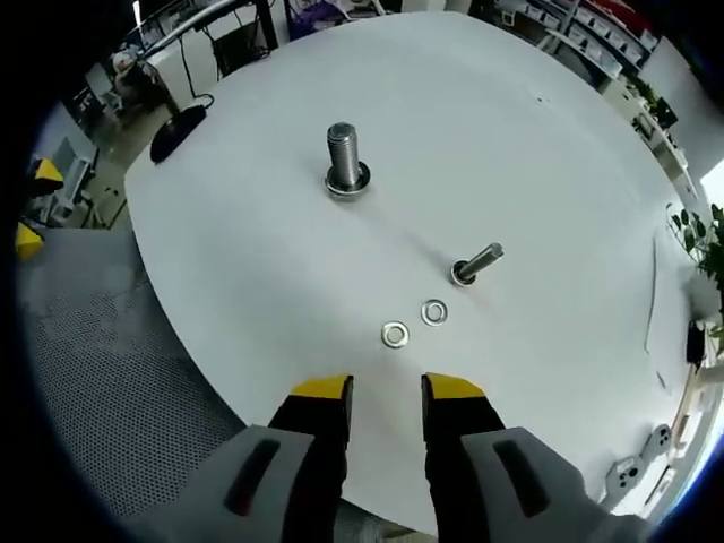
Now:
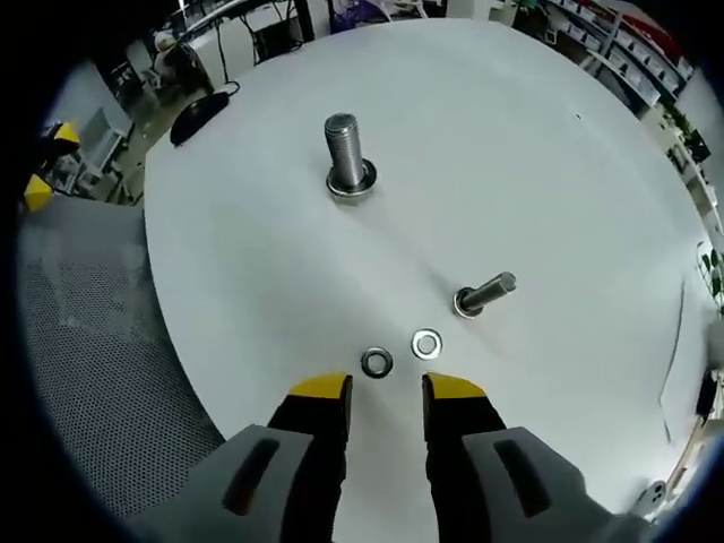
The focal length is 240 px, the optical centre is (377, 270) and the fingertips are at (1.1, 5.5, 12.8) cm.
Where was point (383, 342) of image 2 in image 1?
[395, 317]
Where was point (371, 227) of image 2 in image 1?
[369, 219]
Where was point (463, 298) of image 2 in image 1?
[459, 270]
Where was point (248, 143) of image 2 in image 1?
[235, 153]
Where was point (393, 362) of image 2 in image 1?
[407, 333]
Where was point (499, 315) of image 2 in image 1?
[490, 280]
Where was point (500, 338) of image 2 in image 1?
[494, 300]
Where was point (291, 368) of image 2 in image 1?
[302, 358]
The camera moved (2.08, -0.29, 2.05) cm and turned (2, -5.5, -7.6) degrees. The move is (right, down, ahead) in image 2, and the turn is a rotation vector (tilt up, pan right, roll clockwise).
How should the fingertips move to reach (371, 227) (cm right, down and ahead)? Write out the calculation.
Same point in image 1: (369, 219)
Lens distortion: small
Corrected for the turn = (369, 219) rotated by (-2, 5.5, 7.6) degrees = (398, 228)
Shift in x = 398 − 371 = 27 px
Pixels from centre = 398 − 377 = 21 px
Depth = (focal length × move right − pixels from centre × move ahead) / shift = (240 × 2.08 − 21 × 2.05) / 27 = (499.2 − 43.05) / 27 = 456.15 / 27 = 16.9 cm
Right of the camera = (x − centre x) × depth / focal length = (371 − 377) × 16.9 / 240 = -0.4 cm
Down from the camera = (y − centre y) × depth / focal length = (227 − 270) × 16.9 / 240 = -3.0 cm
From the fingertips = (right, down, depth) − fingertips = (-0.4, -3.0, 16.9) − (1.1, 5.5, 12.8) = (-1.5, -8.5, 4.1) cm
Would the fingertips close on that exact spot? no
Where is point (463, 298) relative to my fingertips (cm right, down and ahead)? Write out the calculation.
Same point in image 1: (459, 270)
Lens distortion: small
Corrected for the turn = (459, 270) rotated by (-2, 5.5, 7.6) degrees = (484, 291)
Shift in x = 484 − 463 = 21 px
Pixels from centre = 484 − 377 = 107 px
Depth = (focal length × move right − pixels from centre × move ahead) / shift = (240 × 2.08 − 107 × 2.05) / 21 = (499.2 − 219.35) / 21 = 279.85 / 21 = 13.3 cm
Right of the camera ≈ 5.0 cm
Down from the camera ≈ 1.6 cm
From the fingertips = (right, down, depth) − fingertips = (5.0, 1.6, 13.3) − (1.1, 5.5, 12.8) = (3.9, -3.9, 0.5) cm
Would the fingertips close on that exact spot? no
